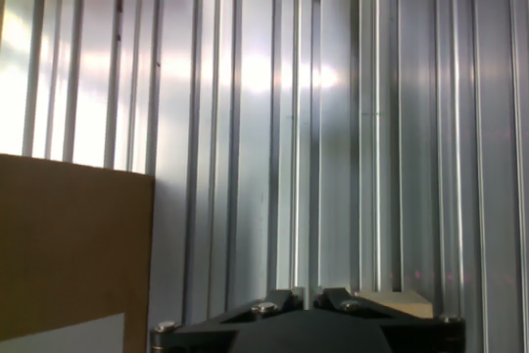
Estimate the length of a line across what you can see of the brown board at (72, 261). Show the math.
Real size ≈ 12.4 cm
Edges: (69, 325), (77, 165)
Size in pixels = √((77 - 69)² + (325 - 165)²) = 160 px
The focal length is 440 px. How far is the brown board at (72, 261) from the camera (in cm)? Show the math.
Depth = focal length × real size / size in pixels = 440 × 12.4 / 160 = 34.1 cm
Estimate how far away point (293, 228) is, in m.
0.430
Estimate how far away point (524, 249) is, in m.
0.425
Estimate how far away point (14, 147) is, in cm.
43.3
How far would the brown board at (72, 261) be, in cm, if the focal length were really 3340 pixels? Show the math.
Depth = focal length × real size / size in pixels = 3340 × 12.4 / 160 = 258.9 cm
